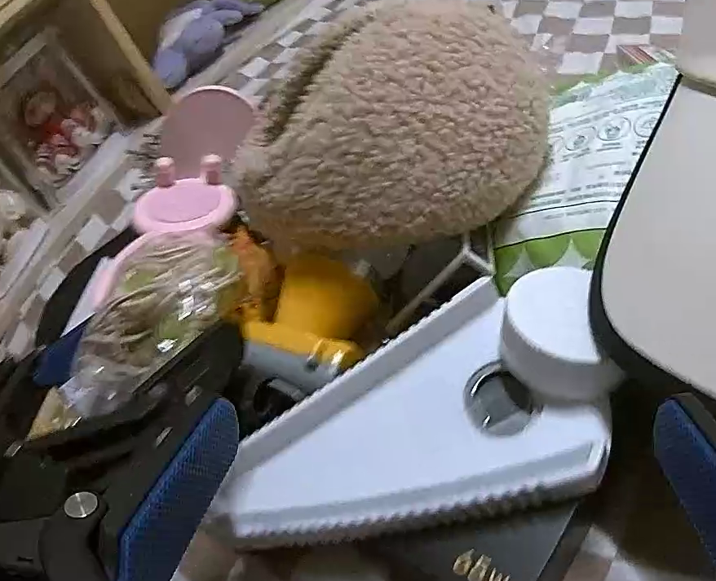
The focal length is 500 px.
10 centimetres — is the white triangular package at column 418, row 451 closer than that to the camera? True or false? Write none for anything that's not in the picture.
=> False
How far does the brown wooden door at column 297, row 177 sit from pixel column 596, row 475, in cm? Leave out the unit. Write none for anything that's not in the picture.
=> none
